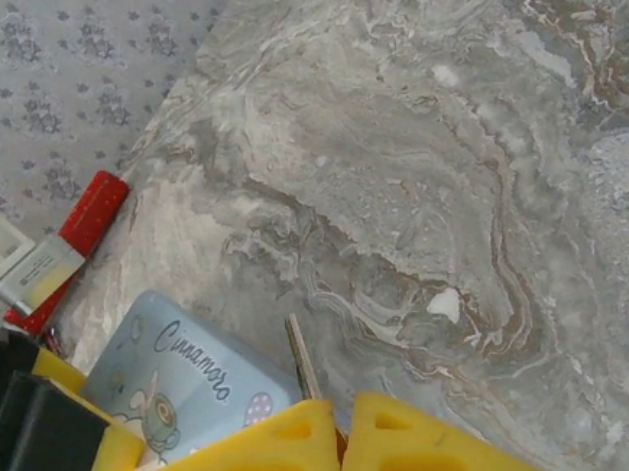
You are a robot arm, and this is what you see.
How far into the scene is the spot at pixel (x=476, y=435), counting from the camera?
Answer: Looking through the camera, the spot at pixel (x=476, y=435) is about 10 inches away.
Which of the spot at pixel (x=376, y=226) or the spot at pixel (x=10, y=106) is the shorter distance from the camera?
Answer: Looking at the spot at pixel (x=376, y=226) and the spot at pixel (x=10, y=106), the camera sits closer to the spot at pixel (x=376, y=226).
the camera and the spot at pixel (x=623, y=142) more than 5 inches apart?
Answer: yes
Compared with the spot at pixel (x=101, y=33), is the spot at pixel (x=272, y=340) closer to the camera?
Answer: yes
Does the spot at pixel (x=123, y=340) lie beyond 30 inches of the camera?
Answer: no
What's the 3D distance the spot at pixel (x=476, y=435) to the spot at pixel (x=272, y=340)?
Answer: The actual distance between the spot at pixel (x=476, y=435) and the spot at pixel (x=272, y=340) is close to 6 inches.
